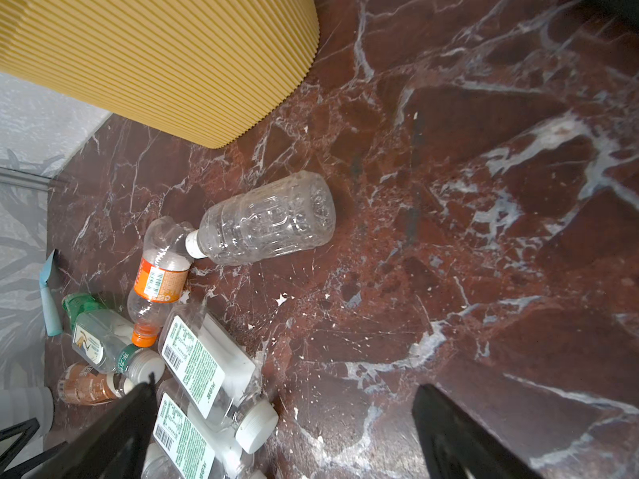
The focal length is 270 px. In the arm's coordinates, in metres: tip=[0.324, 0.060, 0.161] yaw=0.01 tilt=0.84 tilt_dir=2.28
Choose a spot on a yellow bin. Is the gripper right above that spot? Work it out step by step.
Yellow bin: pixel (191, 67)
Where the gripper would land: (387, 331)
Offset right in the picture ≈ -0.117 m
Offset up in the picture ≈ 0.201 m
Picture right, in the arm's axes = (cos(yaw), sin(yaw)) = (cos(0.01), sin(0.01)) = (1.000, 0.010)
Picture up, in the arm's axes = (-sin(yaw), cos(yaw)) = (-0.010, 1.000)
Move = offset right * picture right + offset up * picture up = -0.117 * (1.000, 0.010) + 0.201 * (-0.010, 1.000) = (-0.119, 0.200) m
New position = tip + move = (0.324, 0.060) + (-0.119, 0.200) = (0.205, 0.260) m
Length of the move = sqrt((-0.119)^2 + 0.200^2) = 0.233 m
Lined up (within 0.02 m)? 0.233 >= 0.02, so no
